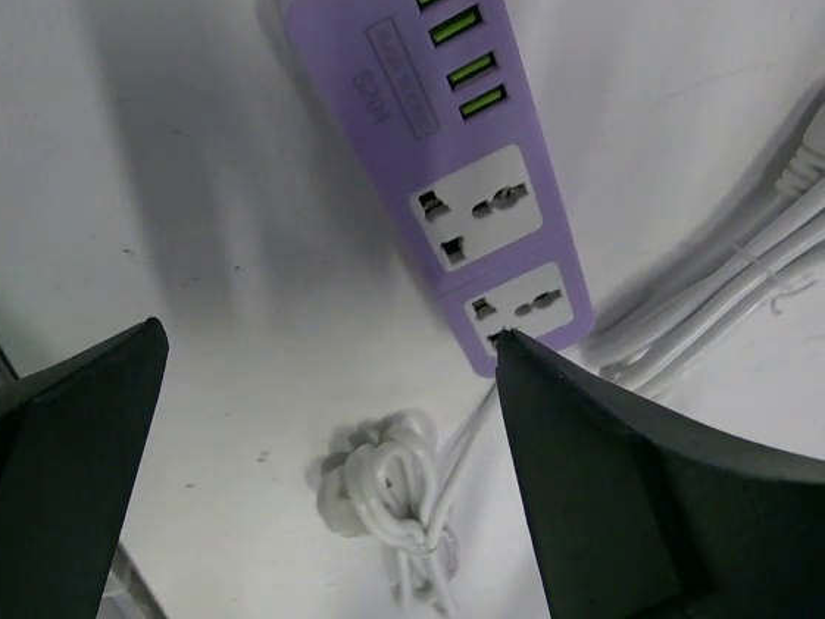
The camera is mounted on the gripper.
> Find the left/right offset of the lilac power strip at (391,5) relative to the tips of the gripper. Measure in inches.
0.6 right
> After a 4 inches push forward along its pointing axis, is the end effector still shy of the lilac power strip at (391,5)?
No
